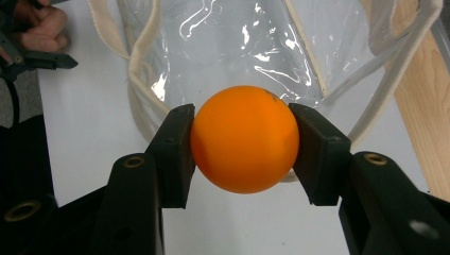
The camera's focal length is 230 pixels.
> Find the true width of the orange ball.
About 0.042 m.
